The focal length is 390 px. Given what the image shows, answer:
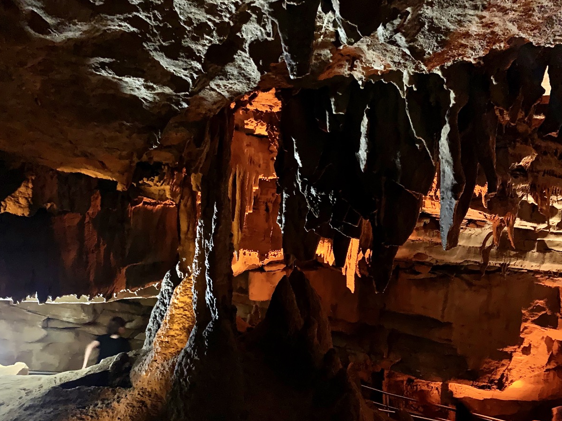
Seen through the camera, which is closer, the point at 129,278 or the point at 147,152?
the point at 147,152

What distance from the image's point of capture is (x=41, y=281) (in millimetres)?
4019

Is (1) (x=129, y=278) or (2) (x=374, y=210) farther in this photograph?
(1) (x=129, y=278)

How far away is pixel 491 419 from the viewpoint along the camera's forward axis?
561 cm

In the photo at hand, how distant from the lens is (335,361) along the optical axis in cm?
342

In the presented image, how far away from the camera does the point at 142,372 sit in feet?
11.9

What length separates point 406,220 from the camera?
270 centimetres

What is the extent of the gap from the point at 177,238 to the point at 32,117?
3.06 m

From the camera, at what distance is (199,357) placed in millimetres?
3246

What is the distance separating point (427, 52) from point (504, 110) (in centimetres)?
77

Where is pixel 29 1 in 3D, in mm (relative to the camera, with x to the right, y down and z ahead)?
(-1107, -918, 1682)

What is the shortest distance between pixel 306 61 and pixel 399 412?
3.88 metres

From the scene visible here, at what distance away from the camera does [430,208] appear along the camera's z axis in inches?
208

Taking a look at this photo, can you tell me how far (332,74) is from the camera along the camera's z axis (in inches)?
102

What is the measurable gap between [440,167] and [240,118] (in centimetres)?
292

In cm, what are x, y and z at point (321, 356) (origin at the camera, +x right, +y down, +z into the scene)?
(36, 132, 357)

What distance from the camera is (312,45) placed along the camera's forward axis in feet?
5.00

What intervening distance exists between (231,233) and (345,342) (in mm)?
4592

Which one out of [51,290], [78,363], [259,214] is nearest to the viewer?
[51,290]

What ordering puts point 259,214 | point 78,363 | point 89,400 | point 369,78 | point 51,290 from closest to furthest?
point 369,78, point 89,400, point 51,290, point 259,214, point 78,363

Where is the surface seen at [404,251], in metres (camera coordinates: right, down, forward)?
(2.08, 0.70, 6.66)

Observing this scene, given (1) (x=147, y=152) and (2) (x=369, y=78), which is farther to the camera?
(1) (x=147, y=152)

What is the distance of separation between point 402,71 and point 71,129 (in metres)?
2.46
